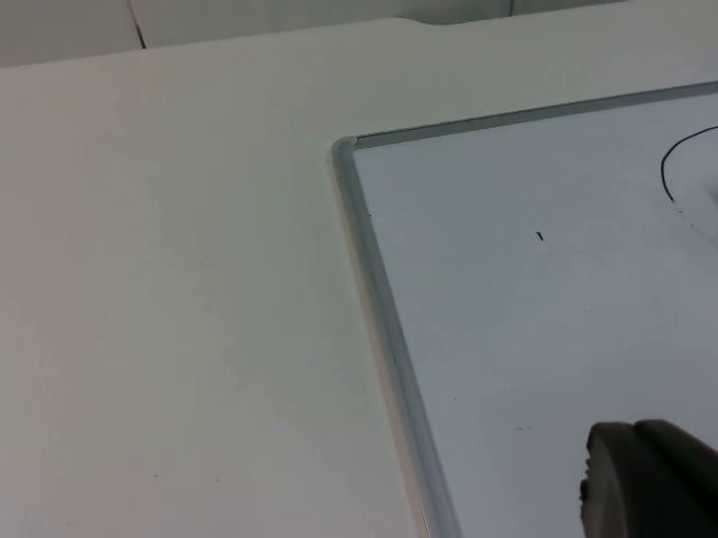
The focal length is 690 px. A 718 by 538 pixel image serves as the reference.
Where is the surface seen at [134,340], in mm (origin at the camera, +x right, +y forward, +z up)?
(-156, 469, -40)

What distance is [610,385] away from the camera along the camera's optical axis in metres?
0.433

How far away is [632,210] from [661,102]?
0.482 ft

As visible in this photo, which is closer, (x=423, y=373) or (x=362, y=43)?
(x=423, y=373)

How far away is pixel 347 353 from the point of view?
0.456m

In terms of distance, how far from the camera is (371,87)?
0.651m

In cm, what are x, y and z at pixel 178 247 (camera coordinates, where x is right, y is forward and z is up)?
(-14.0, 52.3, 2.6)

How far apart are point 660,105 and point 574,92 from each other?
0.074 metres

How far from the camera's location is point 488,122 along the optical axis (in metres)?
0.606

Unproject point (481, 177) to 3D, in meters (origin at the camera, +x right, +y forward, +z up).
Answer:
(0.096, 0.561, 0.085)

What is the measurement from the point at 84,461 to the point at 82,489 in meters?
0.018

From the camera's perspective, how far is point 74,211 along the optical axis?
1.808 ft

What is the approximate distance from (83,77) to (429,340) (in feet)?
1.473

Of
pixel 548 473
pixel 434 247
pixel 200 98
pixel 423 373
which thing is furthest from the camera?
pixel 200 98

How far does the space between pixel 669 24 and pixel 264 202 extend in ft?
1.531

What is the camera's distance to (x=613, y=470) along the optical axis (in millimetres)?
103

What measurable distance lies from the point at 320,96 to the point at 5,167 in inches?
11.00

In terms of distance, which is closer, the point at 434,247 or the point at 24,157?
the point at 434,247

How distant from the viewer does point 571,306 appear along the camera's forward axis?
47.4cm

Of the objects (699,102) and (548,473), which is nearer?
(548,473)

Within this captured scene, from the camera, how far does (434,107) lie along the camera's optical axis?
24.73 inches

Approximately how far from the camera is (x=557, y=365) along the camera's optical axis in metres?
0.444

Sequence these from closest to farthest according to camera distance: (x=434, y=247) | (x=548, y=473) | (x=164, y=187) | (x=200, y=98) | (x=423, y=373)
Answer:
1. (x=548, y=473)
2. (x=423, y=373)
3. (x=434, y=247)
4. (x=164, y=187)
5. (x=200, y=98)
